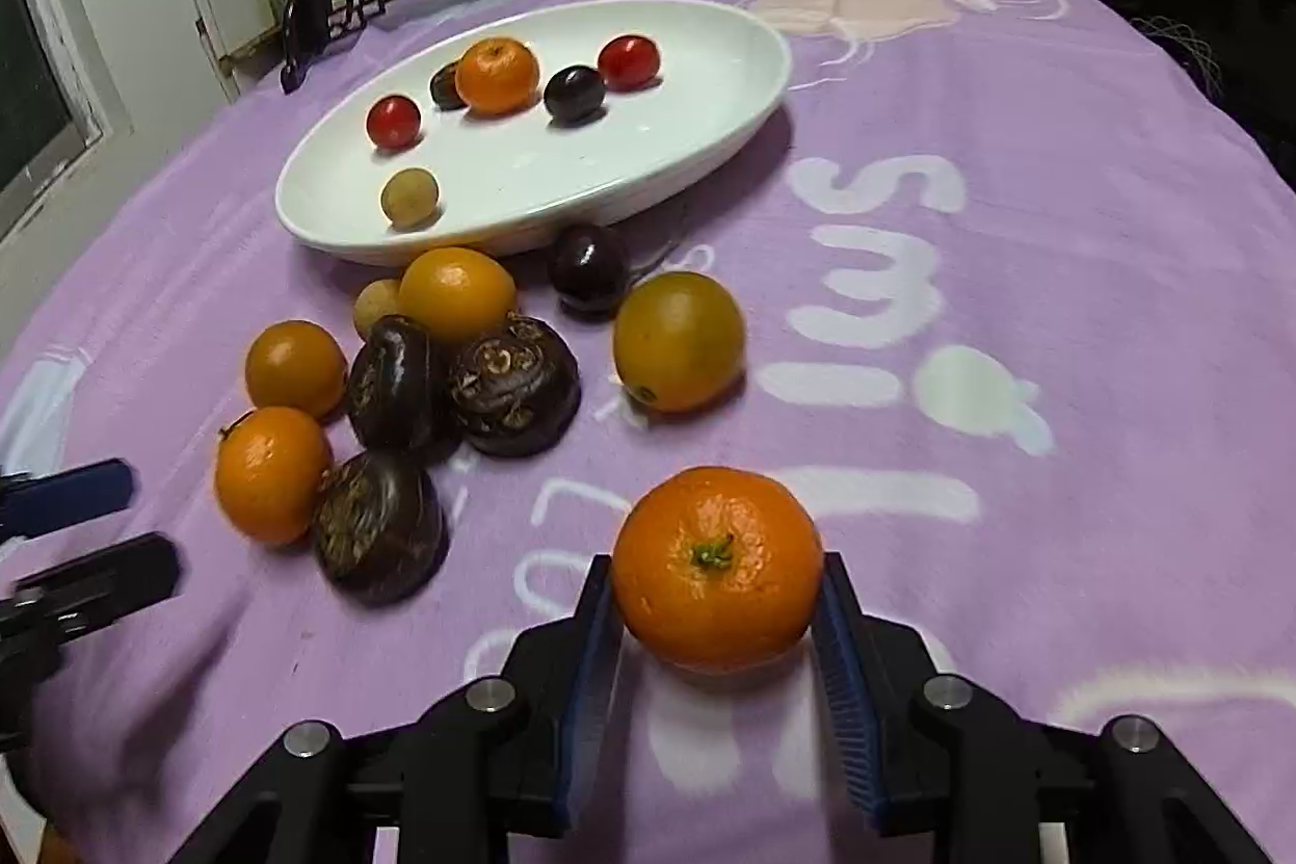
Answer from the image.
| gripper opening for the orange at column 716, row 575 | 3.7 centimetres |
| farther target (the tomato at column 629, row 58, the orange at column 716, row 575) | The tomato |
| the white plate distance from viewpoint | 26.0 centimetres |
